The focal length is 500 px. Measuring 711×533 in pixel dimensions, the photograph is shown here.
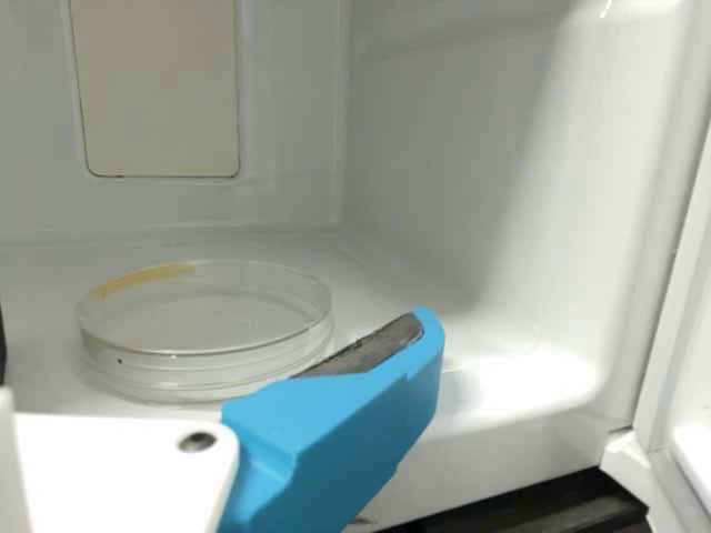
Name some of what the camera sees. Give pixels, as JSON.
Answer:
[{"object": "clear round petri dish", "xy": [206, 322]}]

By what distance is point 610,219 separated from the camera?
0.177 m

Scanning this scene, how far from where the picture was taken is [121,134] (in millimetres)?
342

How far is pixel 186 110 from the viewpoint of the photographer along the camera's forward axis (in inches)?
13.71

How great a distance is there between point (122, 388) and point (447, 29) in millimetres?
227

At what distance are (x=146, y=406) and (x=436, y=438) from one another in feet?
0.303

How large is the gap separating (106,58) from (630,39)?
30.4cm

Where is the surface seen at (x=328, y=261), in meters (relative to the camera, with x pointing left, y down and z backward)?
(0.017, -0.003, -0.320)

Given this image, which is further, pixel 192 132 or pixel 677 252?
pixel 192 132

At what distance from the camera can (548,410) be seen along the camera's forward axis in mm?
177

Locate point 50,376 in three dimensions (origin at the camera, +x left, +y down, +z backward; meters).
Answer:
(0.106, 0.039, -0.176)

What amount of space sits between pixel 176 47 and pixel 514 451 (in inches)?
12.45

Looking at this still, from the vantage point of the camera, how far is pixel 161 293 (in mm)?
221

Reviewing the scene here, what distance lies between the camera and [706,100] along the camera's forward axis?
15.6 cm

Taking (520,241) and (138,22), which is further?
(138,22)

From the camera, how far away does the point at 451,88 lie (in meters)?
0.262

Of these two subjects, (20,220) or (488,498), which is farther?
(20,220)

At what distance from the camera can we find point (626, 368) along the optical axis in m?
0.184
